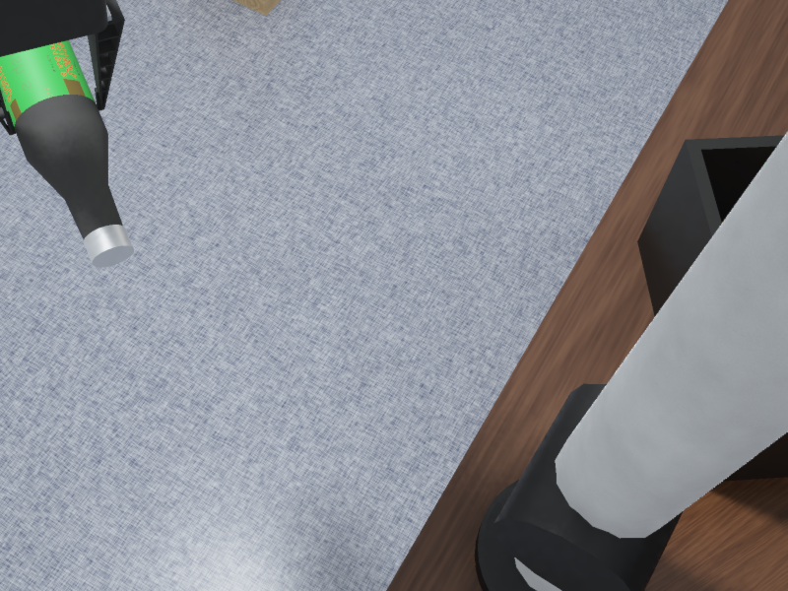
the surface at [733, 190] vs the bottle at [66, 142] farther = the surface at [733, 190]
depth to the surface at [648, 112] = 206 cm
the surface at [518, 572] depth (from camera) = 79 cm
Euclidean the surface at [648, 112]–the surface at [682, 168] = 127 cm
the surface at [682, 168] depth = 85 cm
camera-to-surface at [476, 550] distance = 81 cm
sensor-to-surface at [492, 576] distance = 79 cm
